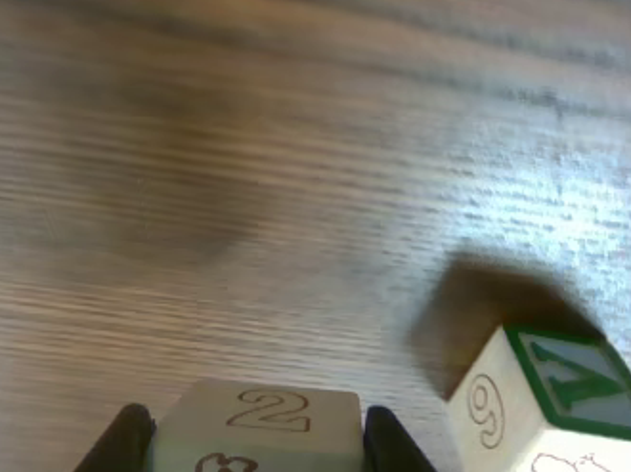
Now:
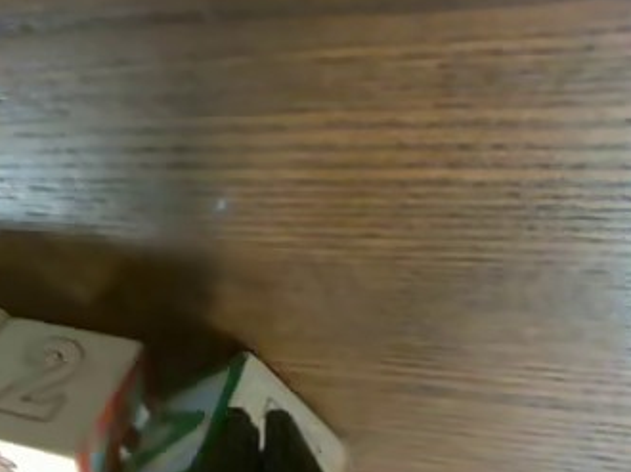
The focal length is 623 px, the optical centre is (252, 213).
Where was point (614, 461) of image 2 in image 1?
hidden
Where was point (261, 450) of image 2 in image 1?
on the gripper
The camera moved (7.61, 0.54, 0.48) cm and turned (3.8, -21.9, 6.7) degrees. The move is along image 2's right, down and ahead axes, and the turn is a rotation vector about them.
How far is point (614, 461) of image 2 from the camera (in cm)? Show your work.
Match in image 1: hidden, so can't triangulate
Depth ≈ 11.1 cm
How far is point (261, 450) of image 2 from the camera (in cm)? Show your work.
Match in image 1: it moves with the camera, so can't triangulate
Depth ≈ 8.3 cm
